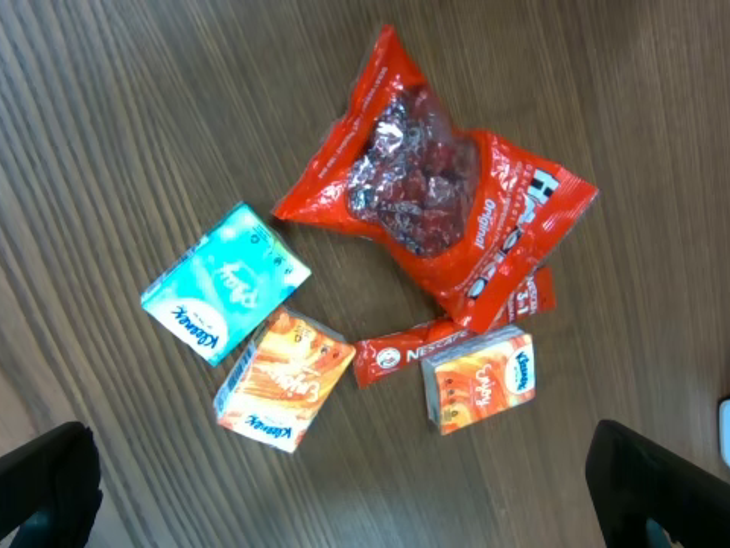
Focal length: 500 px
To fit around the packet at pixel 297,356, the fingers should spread 5.4 cm.
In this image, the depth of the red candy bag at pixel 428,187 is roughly 26.6 cm.
